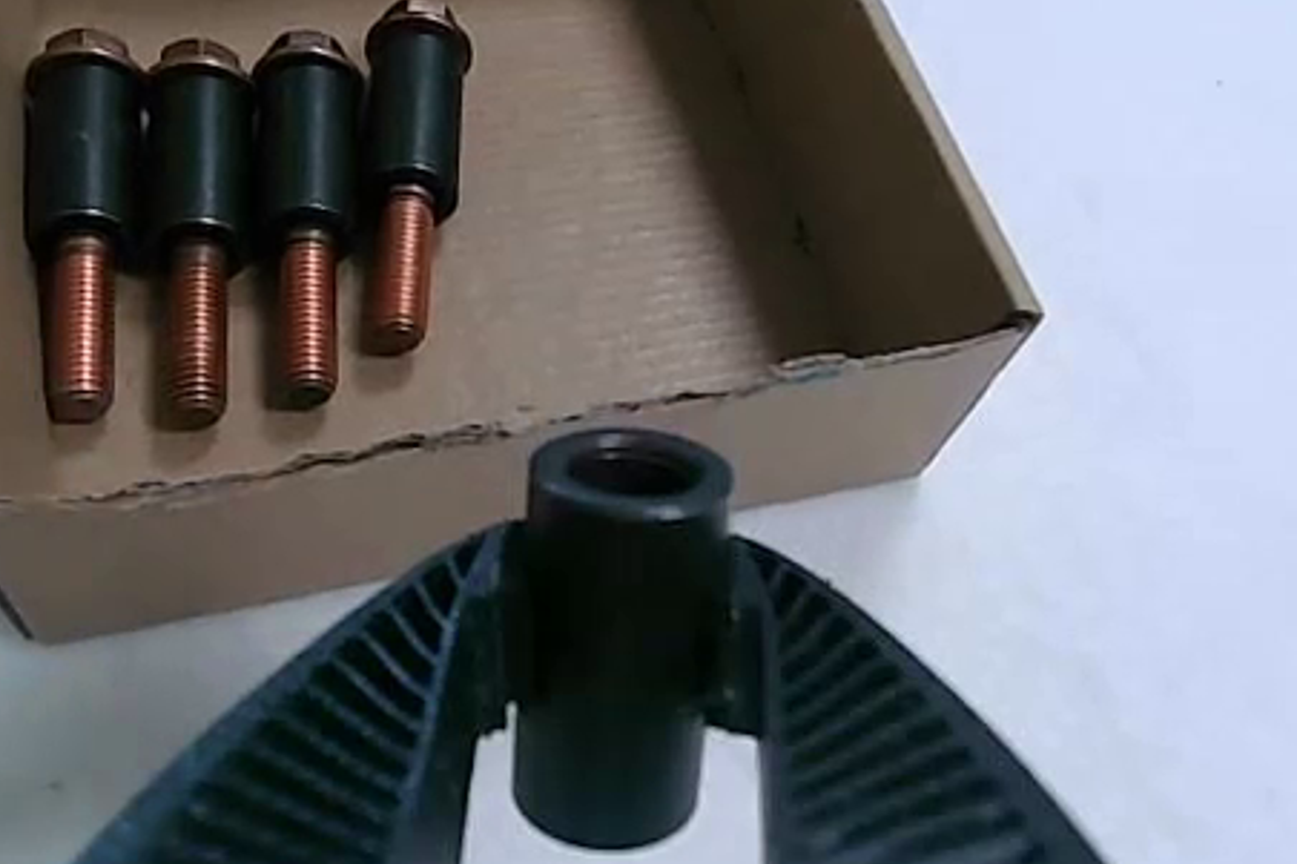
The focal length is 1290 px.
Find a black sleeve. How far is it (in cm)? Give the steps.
Position in the image: (621, 630)
Endpoints: (609, 851), (633, 432)
Size in the image = √((633 − 609)² + (851 − 432)²) = 420 px
Real size ≈ 4.2 cm
Depth = focal length × real size ÷ size in the image = 1290 × 4.2 ÷ 420 = 12.9 cm
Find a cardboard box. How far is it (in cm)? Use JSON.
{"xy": [859, 216], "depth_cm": 23.6}
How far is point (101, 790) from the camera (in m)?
0.182
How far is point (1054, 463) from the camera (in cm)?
23.9
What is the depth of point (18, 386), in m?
0.189
